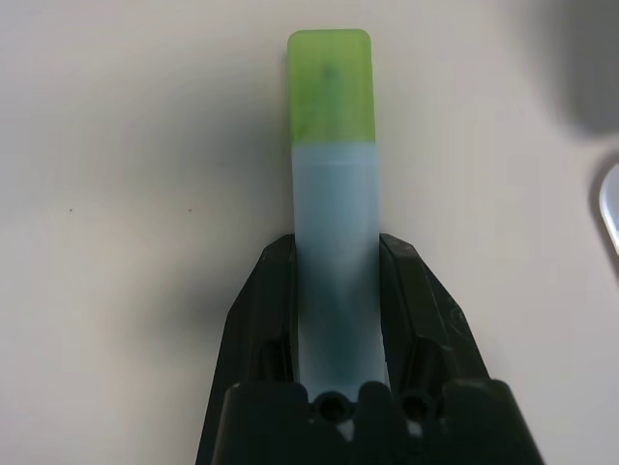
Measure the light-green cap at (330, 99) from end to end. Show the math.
Real size ≈ 3.1 cm
Edge pixels: (328, 30), (332, 141)
Apparent size = √((332 − 328)² + (141 − 30)²) = 111 px
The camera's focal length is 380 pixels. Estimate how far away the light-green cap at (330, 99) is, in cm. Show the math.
Depth = focal length × real size / apparent size = 380 × 3.1 / 111 = 10.6 cm
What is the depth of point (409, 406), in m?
0.06
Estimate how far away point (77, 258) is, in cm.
12.0
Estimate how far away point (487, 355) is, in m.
0.12
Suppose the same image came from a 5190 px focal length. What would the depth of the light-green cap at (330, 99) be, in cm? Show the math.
Depth = focal length × real size / apparent size = 5190 × 3.1 / 111 = 144.9 cm
